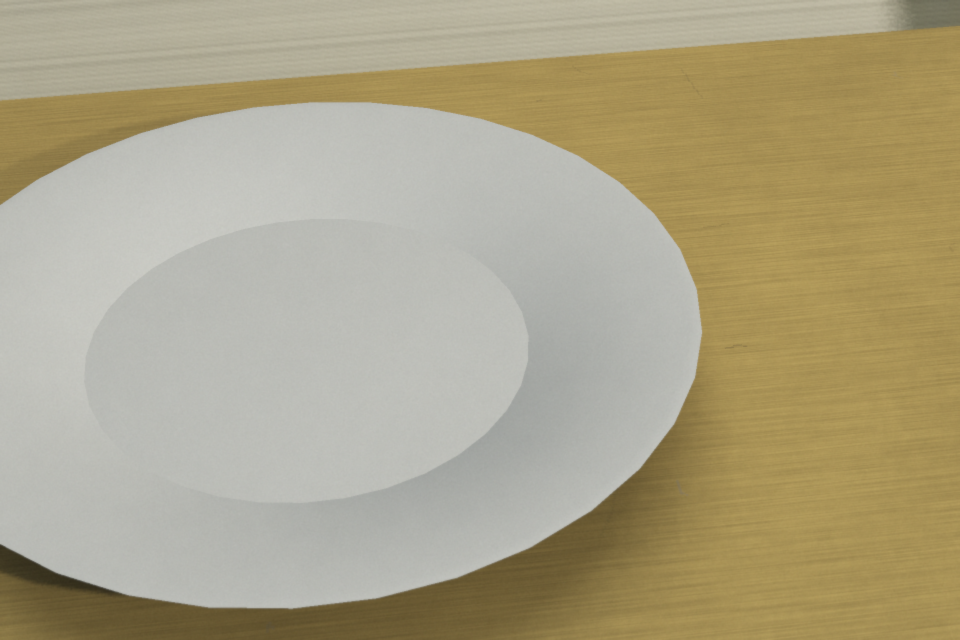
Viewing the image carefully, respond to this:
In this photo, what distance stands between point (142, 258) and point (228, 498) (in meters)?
0.10

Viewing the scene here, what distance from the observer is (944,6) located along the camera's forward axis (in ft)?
2.31

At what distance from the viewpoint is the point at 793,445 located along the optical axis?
0.39 meters

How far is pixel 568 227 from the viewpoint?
43.9cm

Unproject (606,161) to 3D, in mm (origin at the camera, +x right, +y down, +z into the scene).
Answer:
(38, -47, 485)

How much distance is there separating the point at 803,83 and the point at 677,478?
18.7 cm

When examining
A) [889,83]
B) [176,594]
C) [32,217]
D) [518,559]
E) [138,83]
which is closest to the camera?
[176,594]

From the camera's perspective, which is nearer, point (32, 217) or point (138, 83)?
point (32, 217)

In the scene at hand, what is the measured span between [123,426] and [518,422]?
94 millimetres

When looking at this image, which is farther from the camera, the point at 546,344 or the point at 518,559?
the point at 546,344

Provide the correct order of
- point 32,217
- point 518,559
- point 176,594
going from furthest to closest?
point 32,217, point 518,559, point 176,594

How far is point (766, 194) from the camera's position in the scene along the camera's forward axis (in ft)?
1.54

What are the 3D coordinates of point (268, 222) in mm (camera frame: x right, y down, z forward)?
(-59, -27, 456)

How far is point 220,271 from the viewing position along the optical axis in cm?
43.8

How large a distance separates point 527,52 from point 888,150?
0.24 metres

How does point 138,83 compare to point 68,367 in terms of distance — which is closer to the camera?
point 68,367

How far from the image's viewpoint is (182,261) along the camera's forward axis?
0.44 metres

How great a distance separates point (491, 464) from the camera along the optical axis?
0.37 meters

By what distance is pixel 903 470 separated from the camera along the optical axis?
1.251 ft

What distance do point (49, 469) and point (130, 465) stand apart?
0.74 inches

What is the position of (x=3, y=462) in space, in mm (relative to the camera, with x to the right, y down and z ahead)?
(-107, 32, 368)

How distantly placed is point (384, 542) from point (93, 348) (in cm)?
10.9

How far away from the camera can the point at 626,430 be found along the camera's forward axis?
14.62 inches
